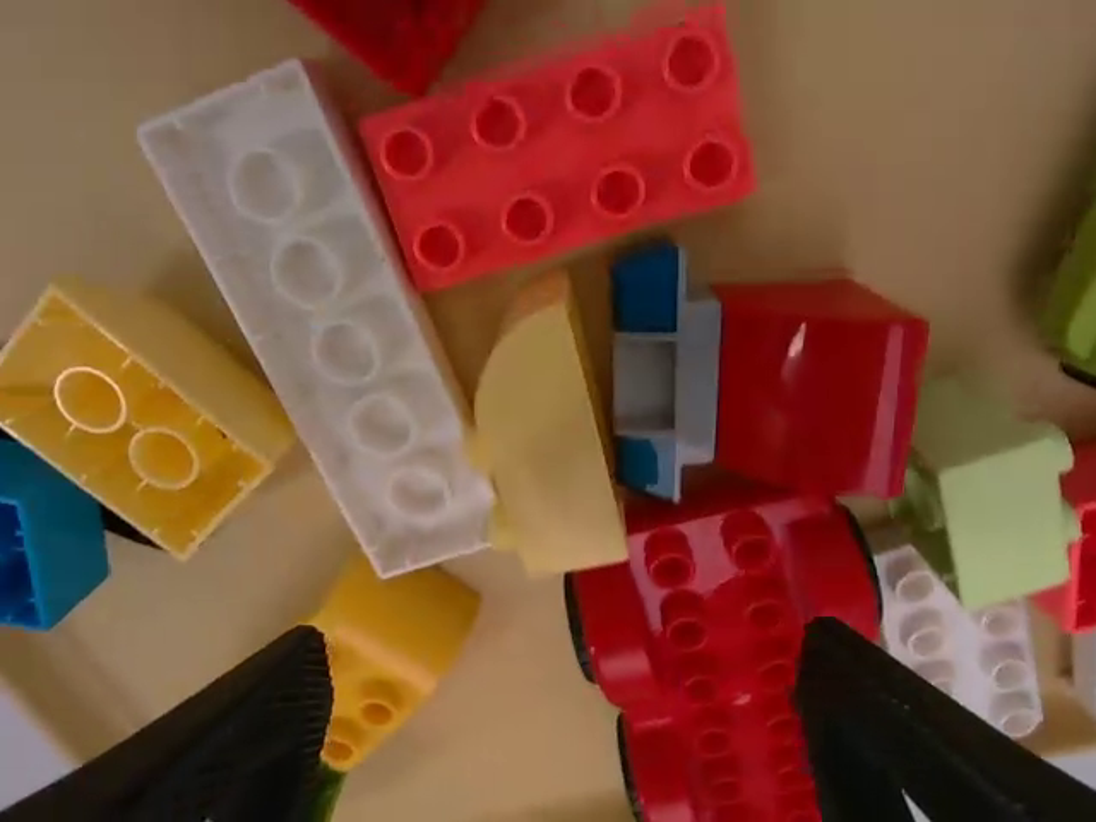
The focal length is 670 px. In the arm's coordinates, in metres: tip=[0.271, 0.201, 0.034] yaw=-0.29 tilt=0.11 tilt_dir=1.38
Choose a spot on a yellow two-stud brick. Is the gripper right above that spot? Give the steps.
Yellow two-stud brick: pixel (146, 413)
Going straight down, the gripper lands at: (567, 539)
Error right in the picture ~ -0.081 m
Error up in the picture ~ 0.022 m
Picture right, in the arm's axes = (cos(yaw), sin(yaw)) = (cos(-0.29), sin(-0.29)) = (0.958, -0.286)
Picture up, in the arm's axes = (-sin(yaw), cos(yaw)) = (0.286, 0.958)
Move = error right * picture right + error up * picture up = -0.081 * (0.958, -0.286) + 0.022 * (0.286, 0.958) = (-0.071, 0.044) m
Target = tip + move = (0.271, 0.201) + (-0.071, 0.044) = (0.200, 0.245) m
Distance to move = sqrt((-0.071)**2 + 0.044**2) = 0.084 m
Lined up (within 0.02 m)? 0.084 >= 0.02, so no
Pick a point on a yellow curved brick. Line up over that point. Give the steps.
Yellow curved brick: pixel (548, 430)
Going straight down, the gripper lands at: (567, 539)
Error right in the picture ~ -0.003 m
Error up in the picture ~ 0.022 m
Picture right, in the arm's axes = (cos(yaw), sin(yaw)) = (cos(-0.29), sin(-0.29)) = (0.958, -0.286)
Picture up, in the arm's axes = (-sin(yaw), cos(yaw)) = (0.286, 0.958)
Move = error right * picture right + error up * picture up = -0.003 * (0.958, -0.286) + 0.022 * (0.286, 0.958) = (0.003, 0.022) m
Target = tip + move = (0.271, 0.201) + (0.003, 0.022) = (0.274, 0.223) m
Distance to move = sqrt(0.003**2 + 0.022**2) = 0.022 m
Lined up to begin with (within 0.02 m)? 0.022 >= 0.02, so no
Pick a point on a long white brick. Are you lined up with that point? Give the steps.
Long white brick: pixel (317, 309)
Going straight down, the gripper lands at: (567, 539)
Error right in the picture ~ -0.048 m
Error up in the picture ~ 0.040 m
Picture right, in the arm's axes = (cos(yaw), sin(yaw)) = (cos(-0.29), sin(-0.29)) = (0.958, -0.286)
Picture up, in the arm's axes = (-sin(yaw), cos(yaw)) = (0.286, 0.958)
Move = error right * picture right + error up * picture up = -0.048 * (0.958, -0.286) + 0.040 * (0.286, 0.958) = (-0.035, 0.052) m
Target = tip + move = (0.271, 0.201) + (-0.035, 0.052) = (0.236, 0.253) m
Distance to move = sqrt((-0.035)**2 + 0.052**2) = 0.063 m
Lined up (within 0.02 m)? 0.063 >= 0.02, so no
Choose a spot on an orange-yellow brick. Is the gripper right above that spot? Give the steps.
Orange-yellow brick: pixel (391, 651)
Going straight down, the gripper lands at: (567, 539)
Error right in the picture ~ -0.040 m
Error up in the picture ~ -0.039 m
Picture right, in the arm's axes = (cos(yaw), sin(yaw)) = (cos(-0.29), sin(-0.29)) = (0.958, -0.286)
Picture up, in the arm's axes = (-sin(yaw), cos(yaw)) = (0.286, 0.958)
Move = error right * picture right + error up * picture up = -0.040 * (0.958, -0.286) + (-0.039) * (0.286, 0.958) = (-0.049, -0.026) m
Target = tip + move = (0.271, 0.201) + (-0.049, -0.026) = (0.222, 0.175) m
Distance to move = sqrt((-0.049)**2 + (-0.026)**2) = 0.055 m
Lined up (within 0.02 m)? 0.055 >= 0.02, so no
